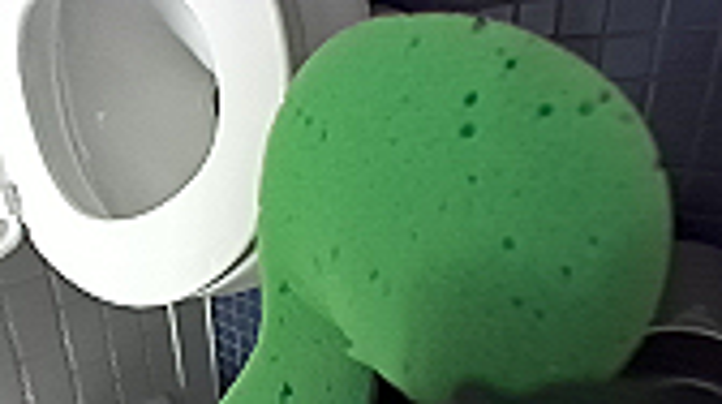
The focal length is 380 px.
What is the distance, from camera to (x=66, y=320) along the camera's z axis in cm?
79.5

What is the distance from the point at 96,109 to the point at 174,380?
2.807 ft

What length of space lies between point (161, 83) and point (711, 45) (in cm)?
63.4

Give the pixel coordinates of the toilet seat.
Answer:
(229, 204)

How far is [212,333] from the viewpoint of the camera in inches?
44.06

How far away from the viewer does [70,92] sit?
0.44 meters

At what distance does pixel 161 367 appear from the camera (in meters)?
1.00

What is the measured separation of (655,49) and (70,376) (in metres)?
1.17

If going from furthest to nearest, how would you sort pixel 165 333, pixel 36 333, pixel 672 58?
pixel 165 333 > pixel 36 333 > pixel 672 58

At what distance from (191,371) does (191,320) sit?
0.518ft

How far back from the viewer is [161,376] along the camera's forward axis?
1.00 metres

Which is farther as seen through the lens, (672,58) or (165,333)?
(165,333)

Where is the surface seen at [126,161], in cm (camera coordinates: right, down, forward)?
(-28.1, -5.6, 46.9)

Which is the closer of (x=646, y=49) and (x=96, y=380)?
(x=646, y=49)

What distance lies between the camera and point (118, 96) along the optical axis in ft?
1.54

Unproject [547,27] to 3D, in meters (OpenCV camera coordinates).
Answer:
(0.250, -0.225, 0.473)

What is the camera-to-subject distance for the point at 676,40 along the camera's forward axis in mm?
412

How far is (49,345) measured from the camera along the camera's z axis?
0.77 meters

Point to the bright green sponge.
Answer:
(474, 217)
